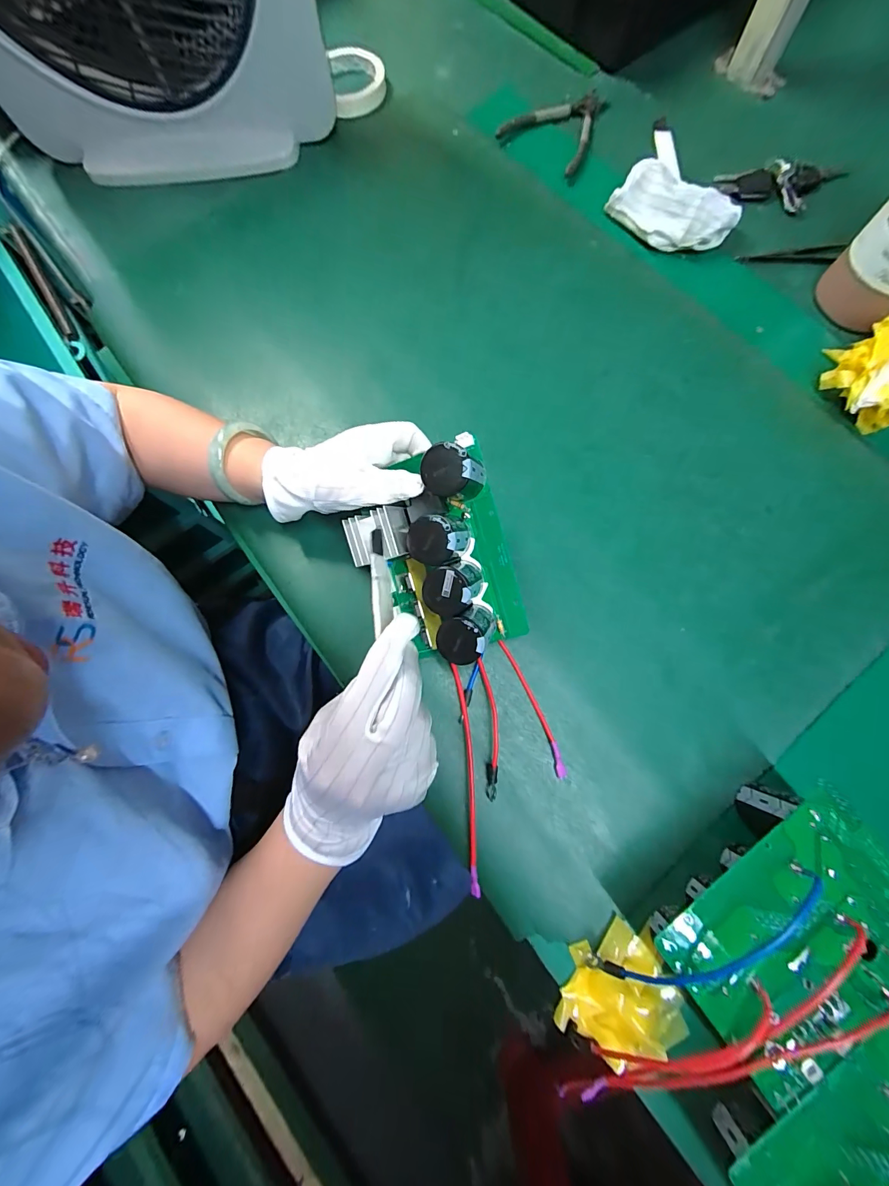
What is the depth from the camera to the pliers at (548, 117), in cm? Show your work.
Edges: (501, 124), (582, 168)
Actual size across the line of sight ≈ 11.0 cm
Size in the image = √((582 - 501)² + (168 - 124)²) = 92 px
Focal length ≈ 400 px
Distance = focal length · actual size / size in the image = 400 · 11.0 / 92 = 47.8 cm
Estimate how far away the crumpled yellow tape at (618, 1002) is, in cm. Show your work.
Edges: (619, 915), (619, 1053)
Actual size across the line of sight ≈ 9.7 cm
Size in the image = 1053 - 915 = 138 px
Distance = focal length · actual size / size in the image = 400 · 9.7 / 138 = 28.1 cm
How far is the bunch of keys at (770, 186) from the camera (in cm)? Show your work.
Edges: (713, 185), (846, 173)
Actual size across the line of sight ≈ 15.1 cm
Size in the image = √((846 - 713)² + (185 - 173)²) = 134 px
Distance = focal length · actual size / size in the image = 400 · 15.1 / 134 = 45.1 cm
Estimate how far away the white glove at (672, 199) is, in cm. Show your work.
Edges: (632, 167), (726, 239)
Actual size across the line of sight ≈ 12.8 cm
Size in the image = √((726 - 632)² + (239 - 167)²) = 118 px
Distance = focal length · actual size / size in the image = 400 · 12.8 / 118 = 43.4 cm
